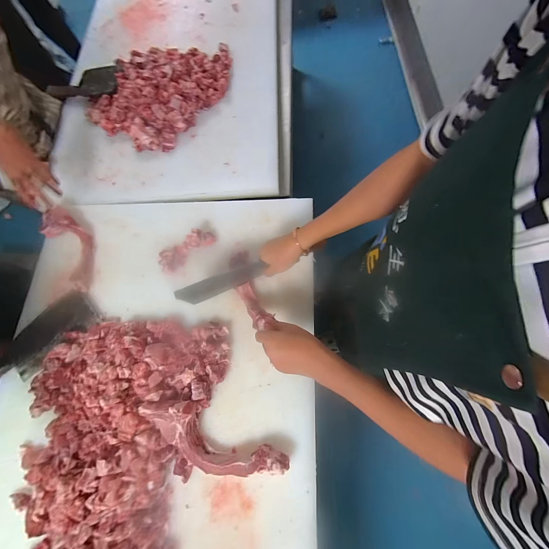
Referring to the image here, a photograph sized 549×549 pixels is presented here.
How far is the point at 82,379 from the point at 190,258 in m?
0.359

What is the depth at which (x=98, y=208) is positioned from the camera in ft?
2.383

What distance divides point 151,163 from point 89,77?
1.391 feet

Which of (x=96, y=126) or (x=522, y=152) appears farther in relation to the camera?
(x=96, y=126)

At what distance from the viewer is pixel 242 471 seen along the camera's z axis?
473mm

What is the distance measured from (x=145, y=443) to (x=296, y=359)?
373mm

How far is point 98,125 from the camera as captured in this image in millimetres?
804

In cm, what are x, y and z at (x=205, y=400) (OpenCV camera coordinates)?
(-15.1, 27.4, 53.6)

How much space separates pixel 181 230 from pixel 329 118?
1.727 meters

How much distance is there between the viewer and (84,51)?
3.066 feet

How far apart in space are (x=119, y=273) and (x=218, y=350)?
35.6 centimetres

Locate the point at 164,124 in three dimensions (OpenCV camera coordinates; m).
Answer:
(-0.341, -0.466, 0.766)

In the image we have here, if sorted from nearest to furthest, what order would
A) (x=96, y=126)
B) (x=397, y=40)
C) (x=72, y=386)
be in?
(x=72, y=386), (x=96, y=126), (x=397, y=40)

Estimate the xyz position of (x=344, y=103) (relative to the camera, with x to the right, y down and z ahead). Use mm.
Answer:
(539, -1317, 1908)

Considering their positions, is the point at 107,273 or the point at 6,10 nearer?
the point at 107,273

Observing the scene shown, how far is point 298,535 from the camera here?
459 millimetres

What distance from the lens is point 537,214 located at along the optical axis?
0.151 m

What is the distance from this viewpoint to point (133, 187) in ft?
2.452

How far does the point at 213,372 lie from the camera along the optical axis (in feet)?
1.766

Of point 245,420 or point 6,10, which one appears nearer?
point 245,420

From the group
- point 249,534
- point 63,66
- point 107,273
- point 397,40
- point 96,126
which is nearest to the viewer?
point 249,534

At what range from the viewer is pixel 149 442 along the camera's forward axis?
0.511m

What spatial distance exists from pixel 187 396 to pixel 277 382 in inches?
7.87
